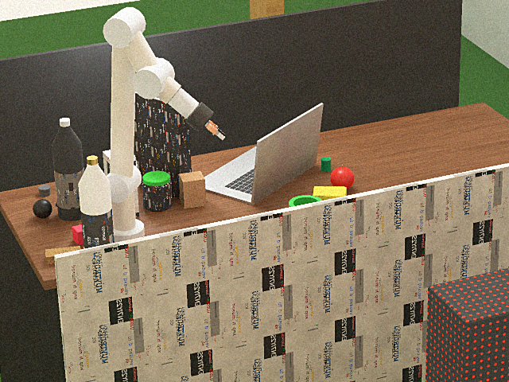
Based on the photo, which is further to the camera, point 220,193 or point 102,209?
point 220,193

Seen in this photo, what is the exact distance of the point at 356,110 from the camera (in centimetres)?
534.4

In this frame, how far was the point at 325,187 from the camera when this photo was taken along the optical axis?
15.153 ft

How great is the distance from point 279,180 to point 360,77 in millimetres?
765

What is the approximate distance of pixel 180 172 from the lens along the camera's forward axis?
181.79 inches

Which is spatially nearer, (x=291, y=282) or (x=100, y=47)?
(x=291, y=282)

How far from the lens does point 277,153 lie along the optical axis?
15.155ft

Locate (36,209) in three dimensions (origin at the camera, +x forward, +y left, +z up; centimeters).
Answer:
(453.5, 65.0, -5.6)

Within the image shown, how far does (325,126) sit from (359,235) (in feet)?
3.642

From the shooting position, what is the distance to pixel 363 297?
14.318 feet

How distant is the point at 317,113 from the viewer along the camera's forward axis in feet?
15.547

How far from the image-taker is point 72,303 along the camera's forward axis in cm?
401.2

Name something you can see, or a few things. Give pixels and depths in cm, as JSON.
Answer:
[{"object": "laptop", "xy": [271, 161], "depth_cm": 460.2}, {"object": "jar", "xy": [157, 191], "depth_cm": 455.1}]

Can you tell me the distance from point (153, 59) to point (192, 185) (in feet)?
1.846

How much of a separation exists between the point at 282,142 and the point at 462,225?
0.615m

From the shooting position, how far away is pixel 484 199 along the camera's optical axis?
438.7 centimetres

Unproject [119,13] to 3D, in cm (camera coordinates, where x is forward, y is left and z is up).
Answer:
(412.6, 36.7, 48.1)

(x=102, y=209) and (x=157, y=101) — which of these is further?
(x=157, y=101)
